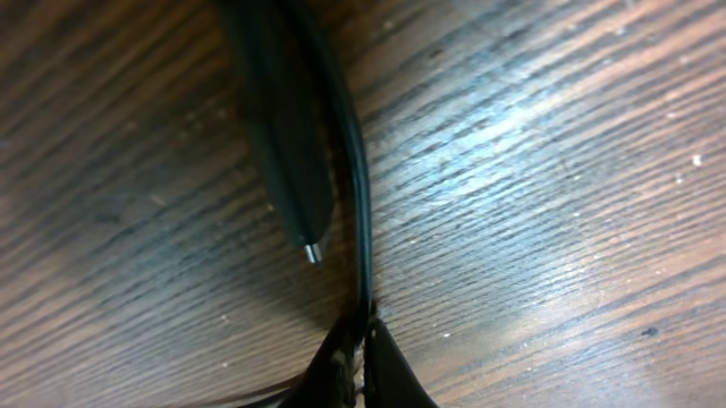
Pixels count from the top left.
Q: Depth of pixel (541, 292) from the viewer?
A: 3.6 inches.
Q: Distance of pixel (219, 324) from the lens?
A: 3.6 inches.
Q: What's the z-distance of pixel (540, 229) from the camera?
A: 3.0 inches.
Q: Camera distance of pixel (601, 126)?
A: 2.4 inches.
Q: closer one? pixel (343, 236) / pixel (652, 313)
A: Pixel (343, 236).
Q: Along the viewing direction, how far away is pixel (388, 370)?
A: 2.6 inches.
Q: Tell me the distance between pixel (343, 236) and pixel (541, 292).
A: 2.1 inches.
